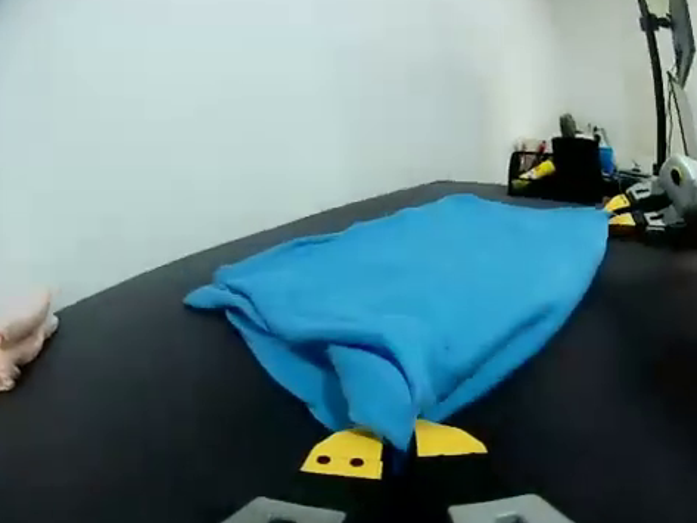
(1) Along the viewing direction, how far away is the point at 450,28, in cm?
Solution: 77.7
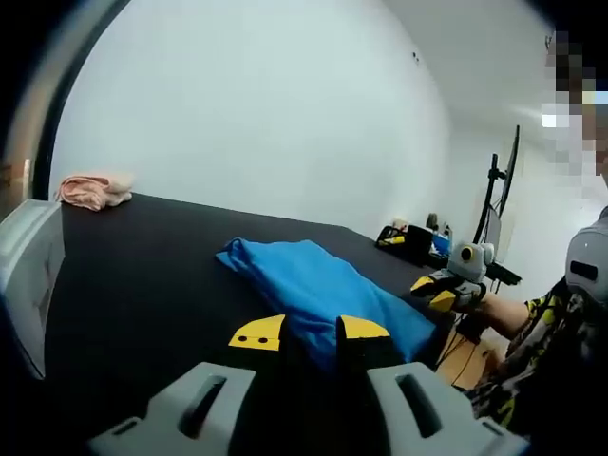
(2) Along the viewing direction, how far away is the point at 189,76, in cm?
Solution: 39.0
